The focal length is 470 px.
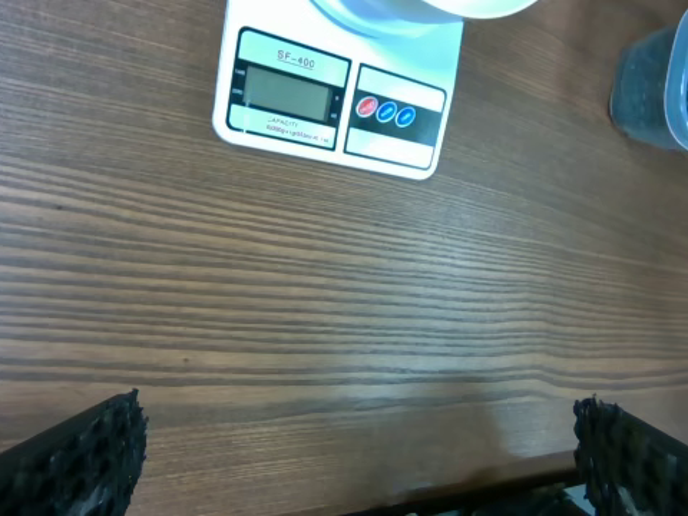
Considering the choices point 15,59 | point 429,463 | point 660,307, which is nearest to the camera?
point 15,59

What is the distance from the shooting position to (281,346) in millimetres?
314

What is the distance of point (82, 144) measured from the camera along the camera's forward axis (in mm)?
250

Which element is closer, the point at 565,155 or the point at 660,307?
the point at 565,155

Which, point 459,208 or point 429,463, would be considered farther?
point 429,463

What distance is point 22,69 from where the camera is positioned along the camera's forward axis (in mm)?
235

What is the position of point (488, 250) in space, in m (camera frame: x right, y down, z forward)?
(0.119, -0.006, 0.376)

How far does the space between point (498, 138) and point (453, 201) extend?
6.5 centimetres

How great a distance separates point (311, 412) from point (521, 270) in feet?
0.696

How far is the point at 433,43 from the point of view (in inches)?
11.83

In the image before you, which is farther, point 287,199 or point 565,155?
point 565,155

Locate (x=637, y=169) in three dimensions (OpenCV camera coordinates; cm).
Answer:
(29.1, -8.8, 44.2)

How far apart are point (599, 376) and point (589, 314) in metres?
0.074

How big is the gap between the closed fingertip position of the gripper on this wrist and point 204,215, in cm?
21.3

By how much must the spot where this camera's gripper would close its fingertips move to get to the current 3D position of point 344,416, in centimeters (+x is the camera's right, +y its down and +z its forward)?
(-0.4, 8.3, 24.8)

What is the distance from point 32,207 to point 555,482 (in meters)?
0.502

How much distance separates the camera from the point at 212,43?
0.881ft

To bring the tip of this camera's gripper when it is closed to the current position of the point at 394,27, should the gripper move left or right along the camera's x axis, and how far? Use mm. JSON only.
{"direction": "right", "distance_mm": 25}

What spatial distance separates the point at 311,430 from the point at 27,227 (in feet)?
0.706

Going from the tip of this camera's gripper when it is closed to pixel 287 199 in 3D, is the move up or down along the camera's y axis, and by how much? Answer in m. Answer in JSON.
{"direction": "up", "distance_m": 0.071}

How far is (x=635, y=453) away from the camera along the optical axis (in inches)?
3.02

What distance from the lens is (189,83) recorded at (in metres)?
0.267

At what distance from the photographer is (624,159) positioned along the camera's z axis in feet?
1.417

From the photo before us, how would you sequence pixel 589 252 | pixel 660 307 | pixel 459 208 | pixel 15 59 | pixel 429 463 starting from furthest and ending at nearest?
pixel 660 307 → pixel 589 252 → pixel 429 463 → pixel 459 208 → pixel 15 59

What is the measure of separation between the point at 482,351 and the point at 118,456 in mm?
345

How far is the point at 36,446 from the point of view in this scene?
7.1cm

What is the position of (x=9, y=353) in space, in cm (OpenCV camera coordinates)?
(-17.4, 5.0, 25.1)
